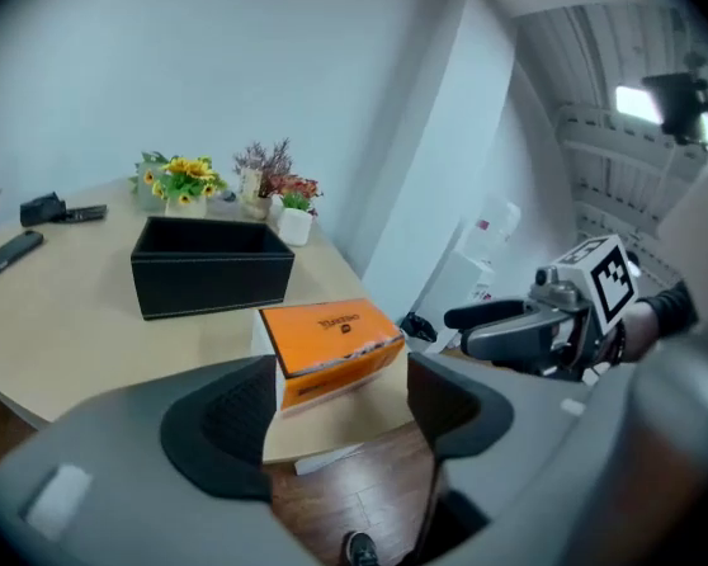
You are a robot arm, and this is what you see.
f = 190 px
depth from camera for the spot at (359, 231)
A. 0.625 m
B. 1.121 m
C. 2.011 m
B.
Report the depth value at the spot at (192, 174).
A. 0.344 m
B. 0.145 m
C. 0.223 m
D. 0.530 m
A.
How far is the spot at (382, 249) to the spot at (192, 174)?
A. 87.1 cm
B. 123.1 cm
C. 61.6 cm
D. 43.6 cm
A.
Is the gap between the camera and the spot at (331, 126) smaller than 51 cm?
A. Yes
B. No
B.
